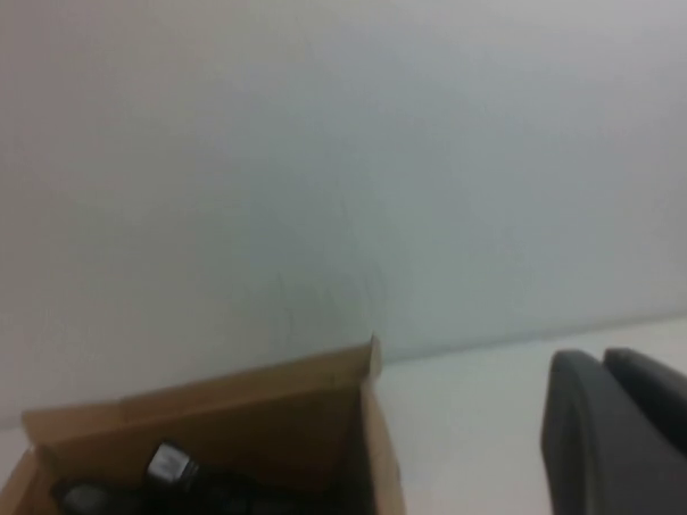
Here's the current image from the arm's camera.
Q1. Of the spot at (530, 60) and the spot at (8, 265), which one is farther from the camera?
A1. the spot at (8, 265)

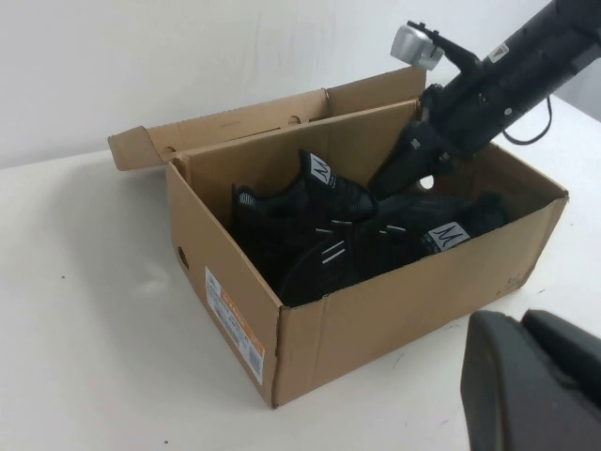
Q2. Of the spot at (268, 198) and the spot at (276, 381), which one is farther from the camera?
A2. the spot at (268, 198)

